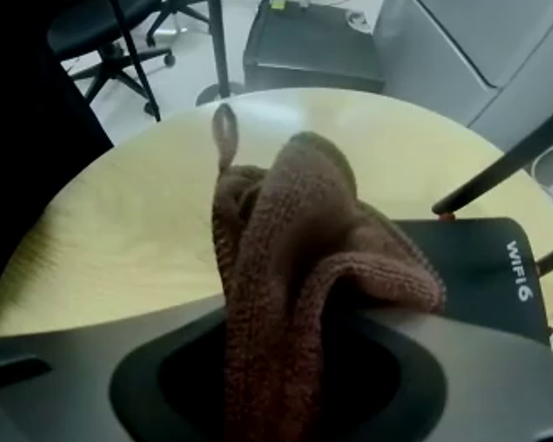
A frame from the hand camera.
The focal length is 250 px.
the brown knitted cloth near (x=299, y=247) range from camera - 9.0 cm
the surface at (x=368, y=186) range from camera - 20.4 cm
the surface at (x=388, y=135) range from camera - 22.2 cm
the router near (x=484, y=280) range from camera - 13.2 cm
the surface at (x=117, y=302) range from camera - 16.0 cm
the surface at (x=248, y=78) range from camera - 59.6 cm
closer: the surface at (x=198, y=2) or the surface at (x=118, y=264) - the surface at (x=118, y=264)
